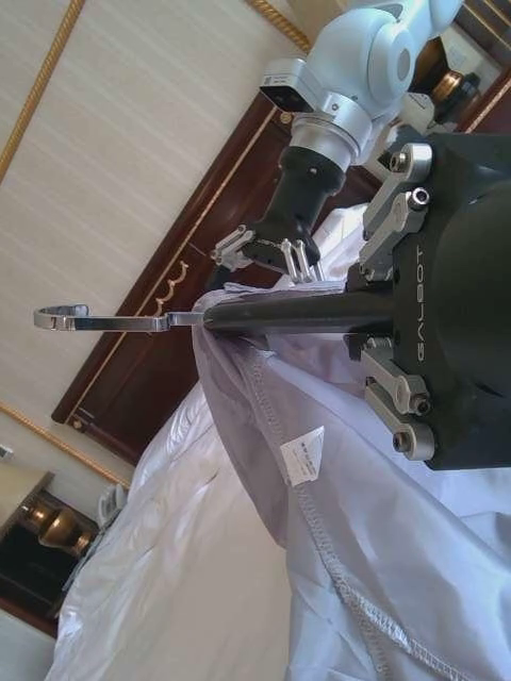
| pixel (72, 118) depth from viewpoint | 1.8 m |
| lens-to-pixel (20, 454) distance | 2.5 m |
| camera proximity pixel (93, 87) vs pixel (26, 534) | pixel (93, 87) |
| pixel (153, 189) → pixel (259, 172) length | 0.5 m |
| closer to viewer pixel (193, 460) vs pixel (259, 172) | pixel (193, 460) |
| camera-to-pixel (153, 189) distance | 1.9 m |
